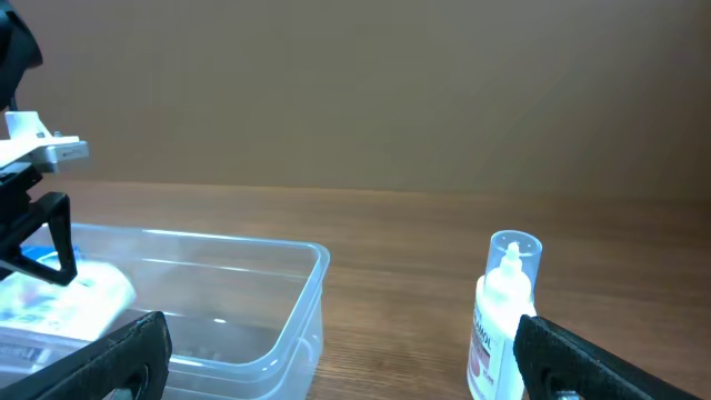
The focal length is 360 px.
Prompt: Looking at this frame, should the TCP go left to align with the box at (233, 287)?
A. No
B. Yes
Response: B

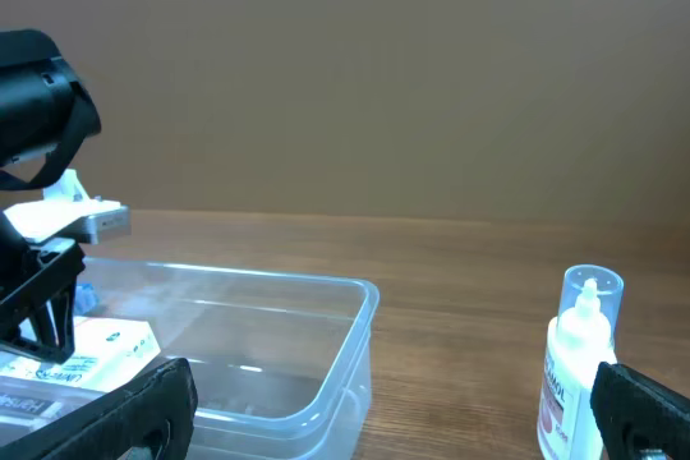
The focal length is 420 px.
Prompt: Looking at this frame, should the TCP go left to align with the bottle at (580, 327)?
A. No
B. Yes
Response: A

